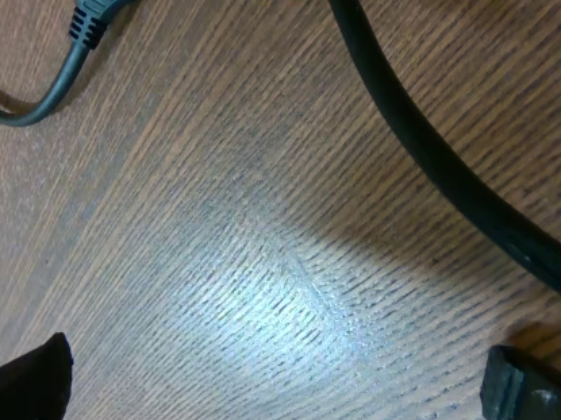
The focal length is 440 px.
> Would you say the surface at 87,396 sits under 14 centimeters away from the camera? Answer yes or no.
No.
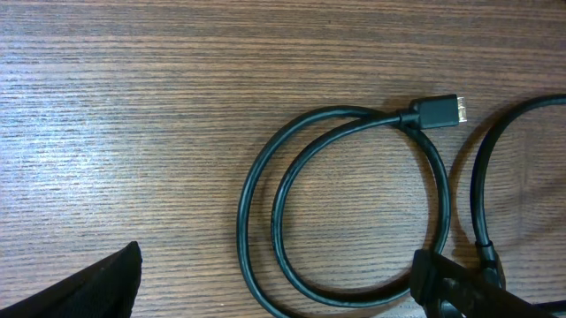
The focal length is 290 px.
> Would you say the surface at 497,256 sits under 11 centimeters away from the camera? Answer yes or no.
No.
